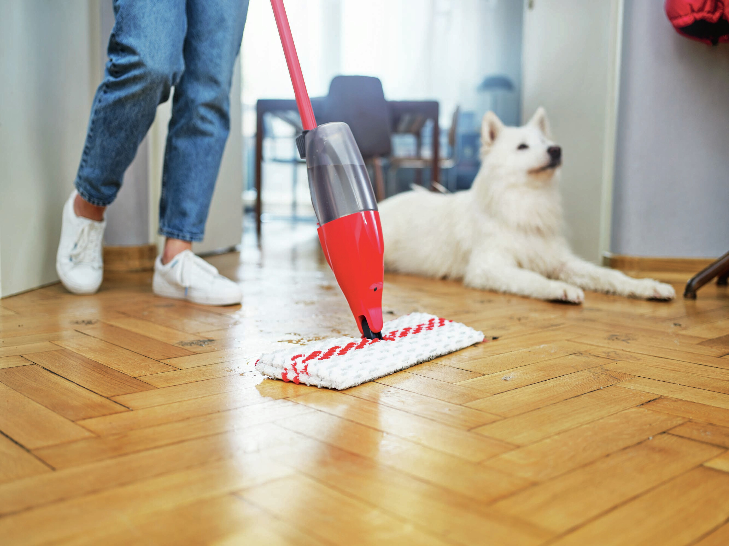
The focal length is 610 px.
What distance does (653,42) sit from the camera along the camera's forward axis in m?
2.13

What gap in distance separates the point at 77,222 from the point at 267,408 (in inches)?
39.4

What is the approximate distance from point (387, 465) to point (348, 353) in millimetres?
306

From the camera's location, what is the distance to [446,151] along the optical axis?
597 centimetres

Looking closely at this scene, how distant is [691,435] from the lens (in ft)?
2.14

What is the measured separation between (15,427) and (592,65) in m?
2.32

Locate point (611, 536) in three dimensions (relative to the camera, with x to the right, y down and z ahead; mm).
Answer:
(182, 194, 449)

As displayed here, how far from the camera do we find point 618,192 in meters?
2.23

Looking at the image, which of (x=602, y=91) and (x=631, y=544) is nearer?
(x=631, y=544)

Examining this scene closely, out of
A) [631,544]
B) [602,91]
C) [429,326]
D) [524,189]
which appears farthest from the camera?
[602,91]

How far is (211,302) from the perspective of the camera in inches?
55.4

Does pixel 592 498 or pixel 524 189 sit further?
pixel 524 189

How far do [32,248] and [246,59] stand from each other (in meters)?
4.56

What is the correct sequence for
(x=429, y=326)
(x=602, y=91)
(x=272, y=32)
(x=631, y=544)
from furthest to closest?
(x=272, y=32), (x=602, y=91), (x=429, y=326), (x=631, y=544)

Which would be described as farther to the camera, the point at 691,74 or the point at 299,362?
the point at 691,74

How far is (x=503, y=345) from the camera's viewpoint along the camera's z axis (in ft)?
3.47

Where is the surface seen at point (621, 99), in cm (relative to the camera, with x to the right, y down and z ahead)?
(93, -63, 221)

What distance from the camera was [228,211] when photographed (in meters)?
2.58

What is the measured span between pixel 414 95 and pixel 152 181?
419 centimetres

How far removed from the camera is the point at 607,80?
7.52 ft

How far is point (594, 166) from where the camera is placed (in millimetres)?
2352

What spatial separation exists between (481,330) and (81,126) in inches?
51.5

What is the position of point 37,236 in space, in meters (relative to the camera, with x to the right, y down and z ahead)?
(-0.83, -0.09, 1.55)
